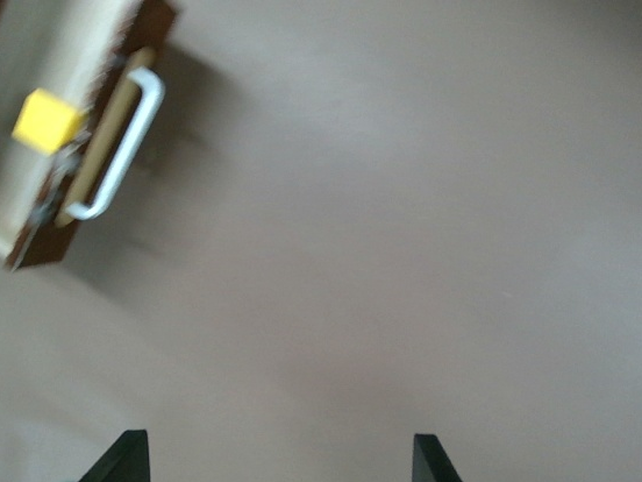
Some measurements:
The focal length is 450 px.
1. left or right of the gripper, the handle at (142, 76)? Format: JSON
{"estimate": "left"}
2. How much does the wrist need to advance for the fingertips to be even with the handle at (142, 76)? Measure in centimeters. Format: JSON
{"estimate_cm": 33.4}
